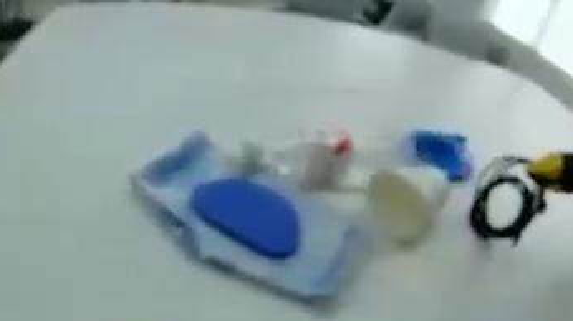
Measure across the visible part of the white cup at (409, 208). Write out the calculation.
Physical span: about 8.1 cm
Edges: (409, 167), (409, 244)
Apparent span = 244 - 167 = 77 px
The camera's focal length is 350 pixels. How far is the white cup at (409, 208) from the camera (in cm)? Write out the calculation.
Depth = focal length * physical span / apparent span = 350 * 8.1 / 77 = 36.8 cm
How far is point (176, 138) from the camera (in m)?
0.376
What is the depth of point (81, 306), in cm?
20.0
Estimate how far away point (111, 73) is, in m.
0.450
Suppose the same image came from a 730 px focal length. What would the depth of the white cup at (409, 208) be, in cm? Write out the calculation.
Depth = focal length * physical span / apparent span = 730 * 8.1 / 77 = 76.8 cm
